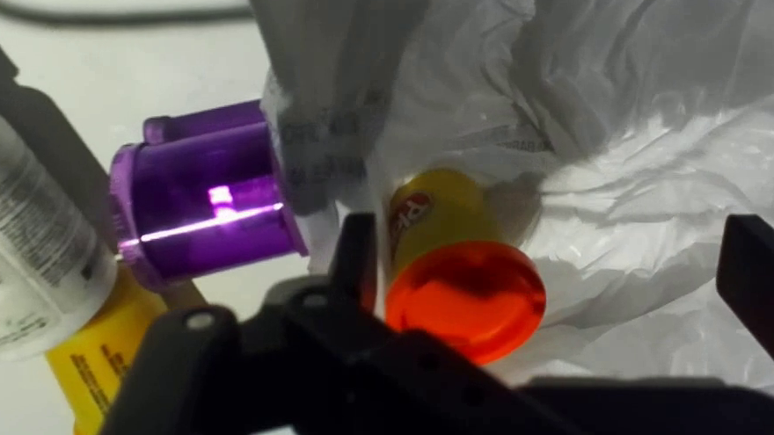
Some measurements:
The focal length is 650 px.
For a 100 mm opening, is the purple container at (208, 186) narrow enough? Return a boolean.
true

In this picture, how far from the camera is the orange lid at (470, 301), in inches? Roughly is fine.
8

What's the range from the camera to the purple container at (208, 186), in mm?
186

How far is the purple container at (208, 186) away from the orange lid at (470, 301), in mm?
86

